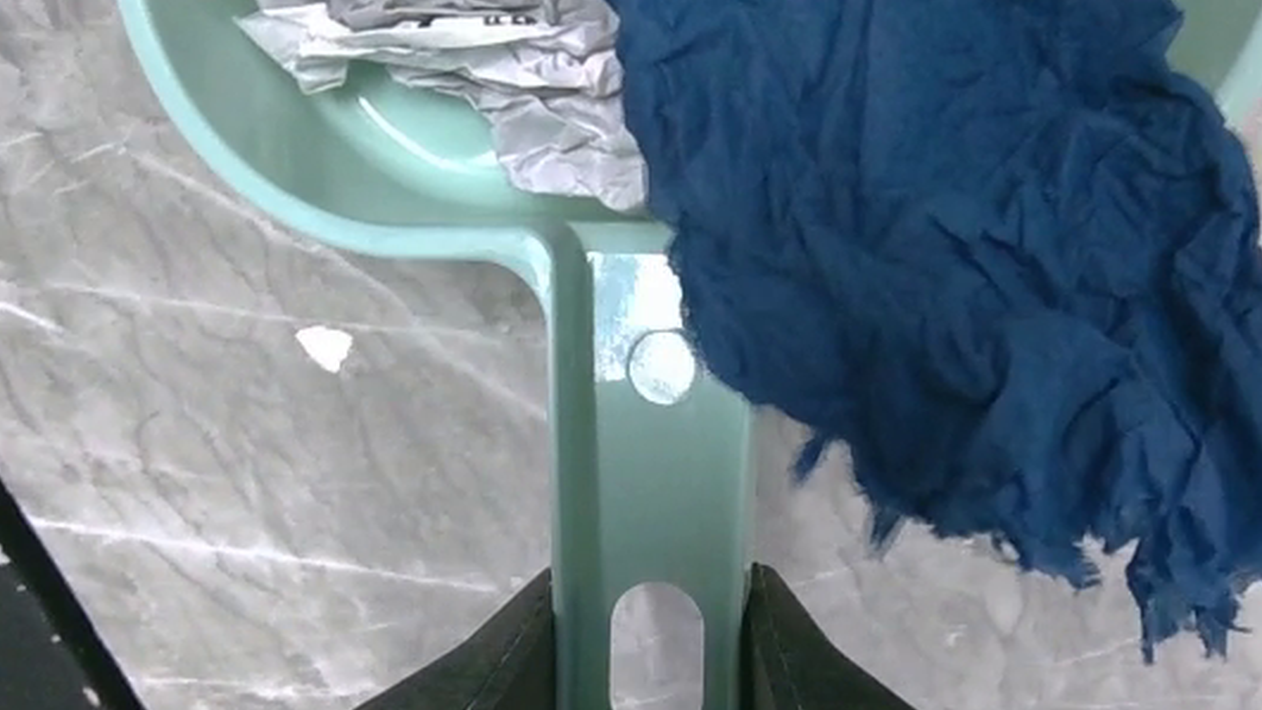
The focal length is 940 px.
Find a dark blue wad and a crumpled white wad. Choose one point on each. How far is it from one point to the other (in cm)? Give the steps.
Dark blue wad: at (958, 217), depth ≈ 10.1 cm
Crumpled white wad: at (436, 24), depth ≈ 11.9 cm
Offset across the image ≈ 6.8 cm
Depth offset = 11.9 - 10.1 = 1.8 cm
Distance = sqrt(offset across the image^2 + depth offset^2) = sqrt(6.8^2 + 1.8^2) = 7.0 cm
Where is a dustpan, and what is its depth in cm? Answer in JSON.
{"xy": [650, 478], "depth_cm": 11.8}
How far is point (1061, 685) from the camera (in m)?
0.204
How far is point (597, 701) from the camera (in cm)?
12.7
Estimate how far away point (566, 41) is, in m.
0.119
